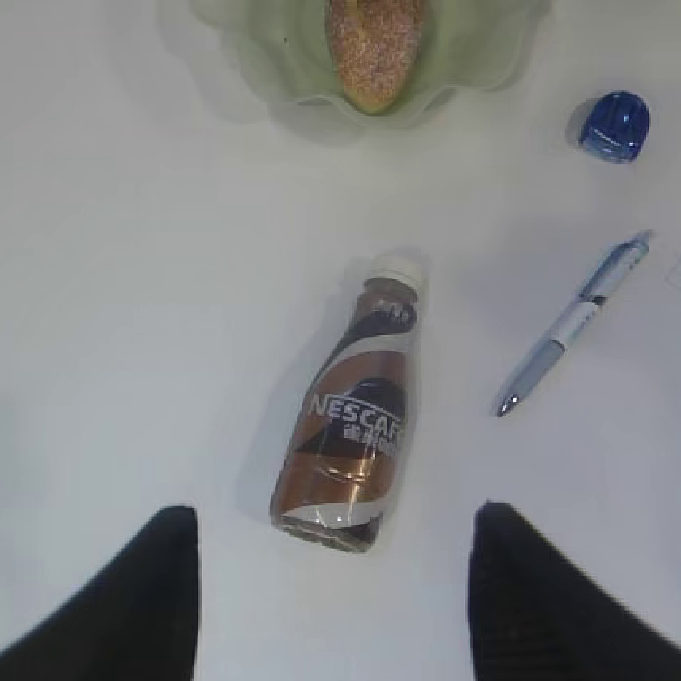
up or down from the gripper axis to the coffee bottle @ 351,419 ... down
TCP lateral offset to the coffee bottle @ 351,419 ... right by 1 cm
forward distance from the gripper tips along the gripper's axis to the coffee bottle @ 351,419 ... 26 cm
